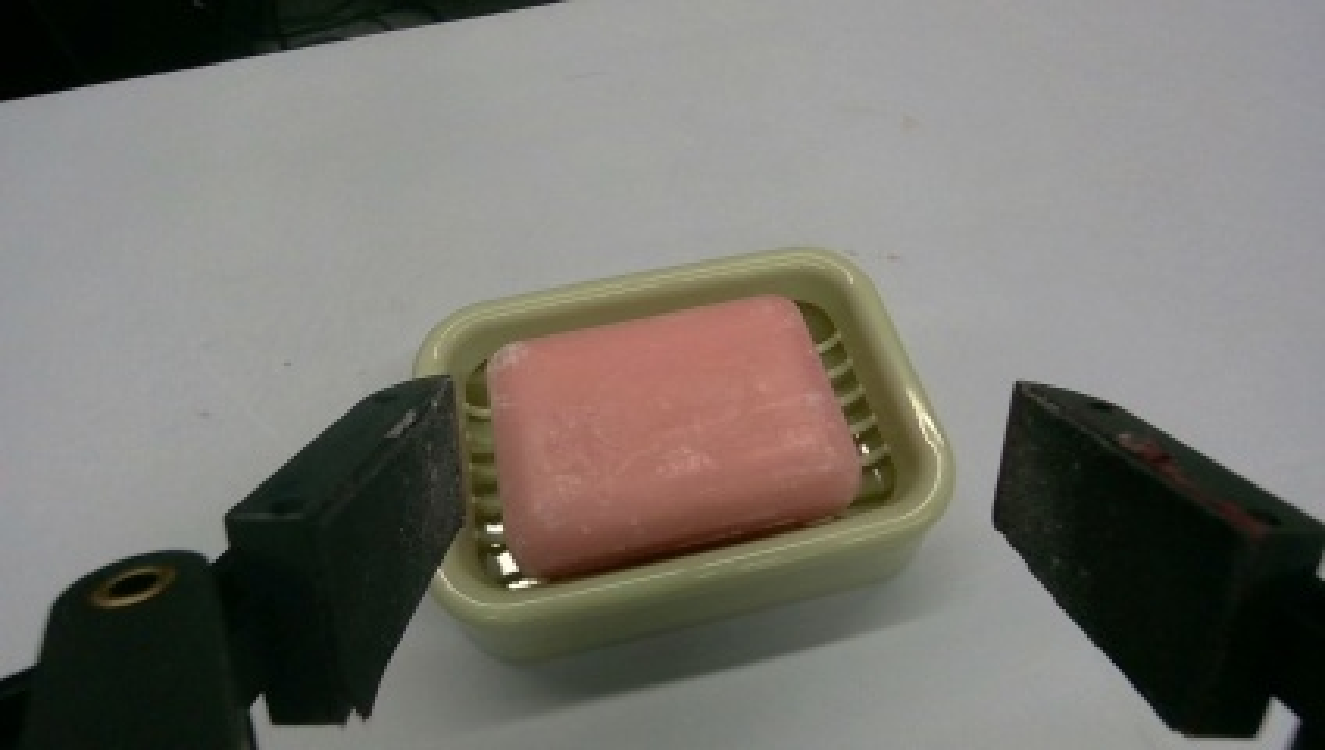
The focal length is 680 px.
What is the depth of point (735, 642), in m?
0.165
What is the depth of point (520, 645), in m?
0.150
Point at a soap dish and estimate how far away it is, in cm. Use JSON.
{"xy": [532, 617], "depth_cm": 14.0}
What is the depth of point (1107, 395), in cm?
19.8
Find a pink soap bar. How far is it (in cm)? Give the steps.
Pixel: (673, 445)
Opposite edges: (496, 467), (834, 403)
Size in the image = sqrt((834 - 496)^2 + (467 - 403)^2) = 344 px
Physical size ≈ 7.3 cm
Distance from the camera = focal length * physical size / size in the image = 680 * 7.3 / 344 = 14.4 cm
